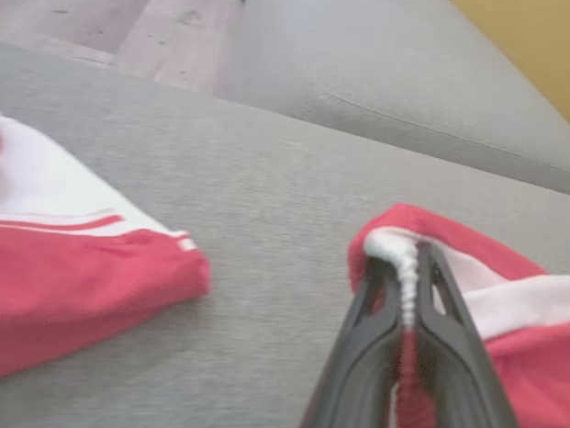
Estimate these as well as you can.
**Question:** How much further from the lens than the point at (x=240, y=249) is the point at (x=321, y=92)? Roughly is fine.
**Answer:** Approximately 31 cm.

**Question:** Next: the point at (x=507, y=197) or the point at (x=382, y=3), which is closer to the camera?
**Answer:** Going with the point at (x=507, y=197).

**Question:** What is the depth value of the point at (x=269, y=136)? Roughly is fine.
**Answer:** Somewhere near 32 cm.

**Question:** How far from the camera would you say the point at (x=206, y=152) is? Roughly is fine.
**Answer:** 28 cm, roughly.

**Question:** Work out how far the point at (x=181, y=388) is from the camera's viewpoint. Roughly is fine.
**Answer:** About 17 cm.

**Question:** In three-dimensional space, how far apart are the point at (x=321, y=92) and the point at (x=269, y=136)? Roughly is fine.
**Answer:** Roughly 24 cm.

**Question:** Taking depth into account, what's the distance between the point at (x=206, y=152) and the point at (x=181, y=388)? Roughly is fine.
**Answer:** Looks like 15 cm.

